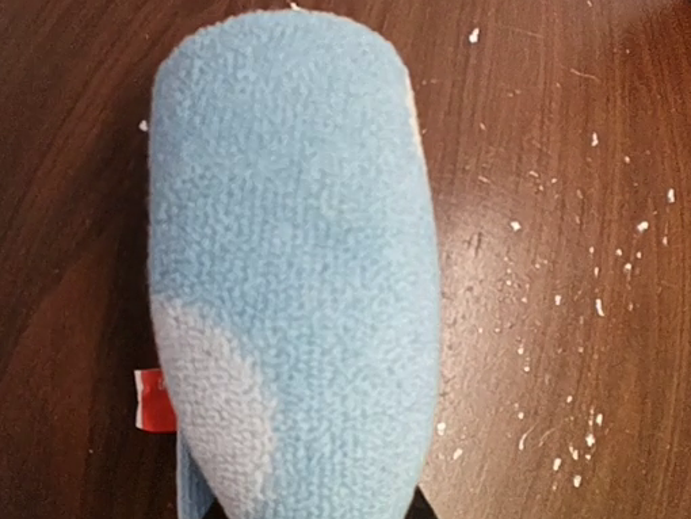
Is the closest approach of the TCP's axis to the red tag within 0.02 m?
no
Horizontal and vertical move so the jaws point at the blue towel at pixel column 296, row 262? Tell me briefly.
Translate 0.004 m to the left and 0.059 m up.
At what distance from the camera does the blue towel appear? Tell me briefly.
I'd say 0.063 m.
